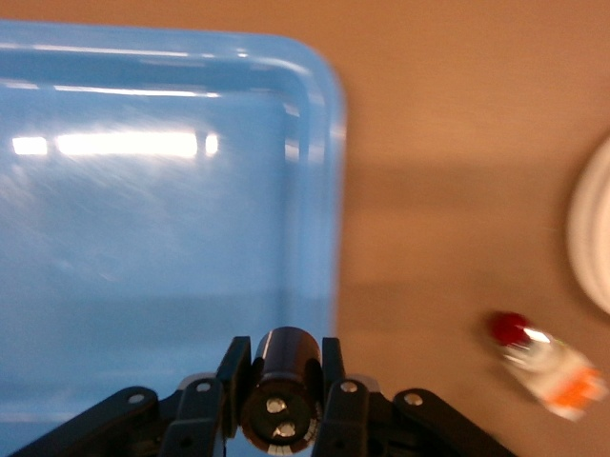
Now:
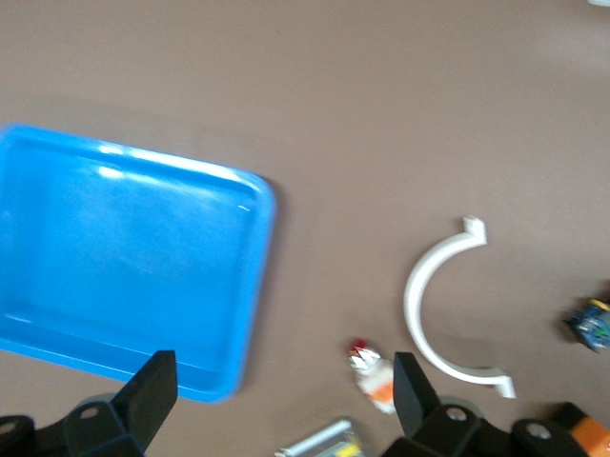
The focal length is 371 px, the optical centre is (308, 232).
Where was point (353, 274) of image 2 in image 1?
[480, 207]
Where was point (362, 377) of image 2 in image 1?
[528, 374]
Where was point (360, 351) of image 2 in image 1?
[520, 333]
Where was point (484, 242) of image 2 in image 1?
out of view
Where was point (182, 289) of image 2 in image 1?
[183, 295]
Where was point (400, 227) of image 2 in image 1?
[553, 107]
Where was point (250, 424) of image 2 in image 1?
out of view
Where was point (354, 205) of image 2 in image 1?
[469, 81]
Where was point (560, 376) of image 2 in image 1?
out of view
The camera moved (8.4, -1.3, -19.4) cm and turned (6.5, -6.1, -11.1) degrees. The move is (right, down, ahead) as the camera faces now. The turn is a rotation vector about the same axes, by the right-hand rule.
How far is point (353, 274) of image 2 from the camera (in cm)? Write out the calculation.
Same point in image 1: (480, 207)
Lens distortion: small
With the camera's turn undone = (480, 207) rotated by (-6.5, 6.1, 11.1) degrees = (529, 288)
Disparity in x = 529 - 353 = 176 px
Pixels from centre = 529 - 308 = 221 px
Depth = (focal length * move right - pixels from centre * move ahead) / disparity = (371 * 8.4 - 221 * (-19.4)) / 176 = (3116.4 - (-4287.4)) / 176 = 7403.8 / 176 = 42.1 cm
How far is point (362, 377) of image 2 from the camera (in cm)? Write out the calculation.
Same point in image 1: (528, 374)
Lens distortion: small
With the camera's turn undone = (528, 374) rotated by (-6.5, 6.1, 11.1) degrees = (560, 487)
Disparity in x = 560 - 362 = 198 px
Pixels from centre = 560 - 308 = 252 px
Depth = (focal length * move right - pixels from centre * move ahead) / disparity = (371 * 8.4 - 252 * (-19.4)) / 198 = (3116.4 - (-4888.8)) / 198 = 8005.2 / 198 = 40.4 cm
